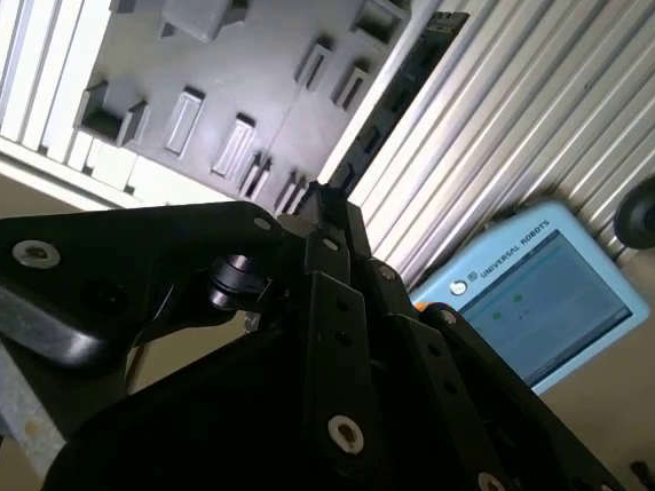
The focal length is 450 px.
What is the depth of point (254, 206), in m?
0.11
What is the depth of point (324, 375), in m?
0.07
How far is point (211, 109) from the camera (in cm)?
38.4
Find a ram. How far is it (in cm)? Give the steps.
Pixel: (393, 101)
Edges: (339, 186), (451, 14)
Apparent span = √((451 - 339)² + (186 - 14)²) = 205 px
True span ≈ 7.0 cm
Depth = focal length × true span / apparent span = 450 × 7.0 / 205 = 15.4 cm
